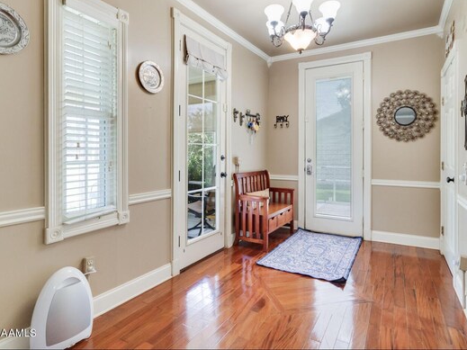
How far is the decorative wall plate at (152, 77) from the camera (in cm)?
240.2
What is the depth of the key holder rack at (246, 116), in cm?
383.5
